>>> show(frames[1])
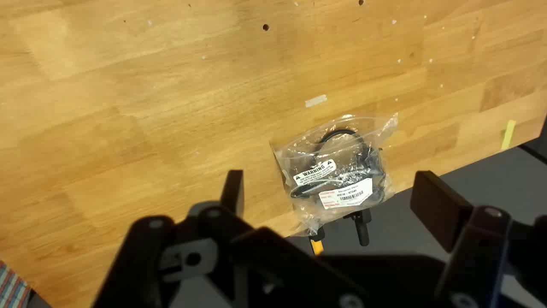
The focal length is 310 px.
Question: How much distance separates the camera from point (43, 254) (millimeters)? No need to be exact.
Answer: roughly 544 millimeters

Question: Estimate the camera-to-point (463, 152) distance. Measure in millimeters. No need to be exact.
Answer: roughly 737 millimeters

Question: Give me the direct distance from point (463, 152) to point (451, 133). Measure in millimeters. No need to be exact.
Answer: roughly 77 millimeters

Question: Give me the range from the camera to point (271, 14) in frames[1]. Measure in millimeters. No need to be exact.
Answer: roughly 459 millimeters

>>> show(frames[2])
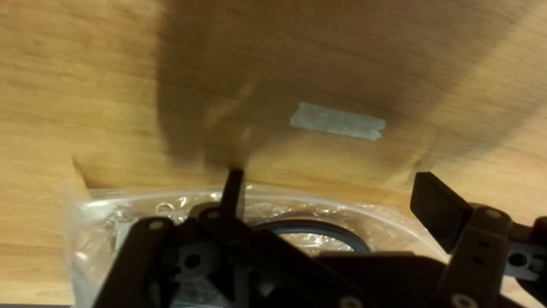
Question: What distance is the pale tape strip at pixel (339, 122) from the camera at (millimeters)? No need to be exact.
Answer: roughly 126 millimeters

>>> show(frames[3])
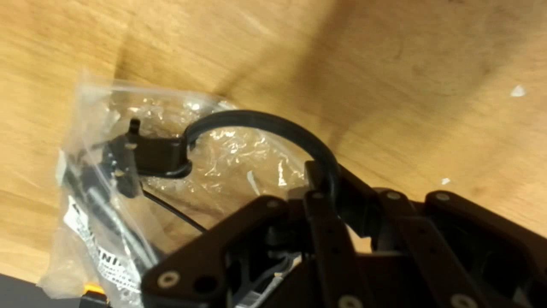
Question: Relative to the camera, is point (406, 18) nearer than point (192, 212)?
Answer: yes

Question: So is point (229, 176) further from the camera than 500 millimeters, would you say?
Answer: no

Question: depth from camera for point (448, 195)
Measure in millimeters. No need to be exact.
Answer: roughly 124 millimeters

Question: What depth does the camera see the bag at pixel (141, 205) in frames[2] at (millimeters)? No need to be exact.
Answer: roughly 161 millimeters

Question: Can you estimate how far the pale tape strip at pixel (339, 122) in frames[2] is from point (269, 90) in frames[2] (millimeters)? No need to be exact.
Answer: roughly 33 millimeters

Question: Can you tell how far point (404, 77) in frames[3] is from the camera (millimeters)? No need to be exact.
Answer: roughly 185 millimeters

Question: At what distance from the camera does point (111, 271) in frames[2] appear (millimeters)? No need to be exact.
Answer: roughly 86 millimeters

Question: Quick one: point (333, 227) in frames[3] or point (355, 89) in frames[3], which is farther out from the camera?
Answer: point (355, 89) in frames[3]

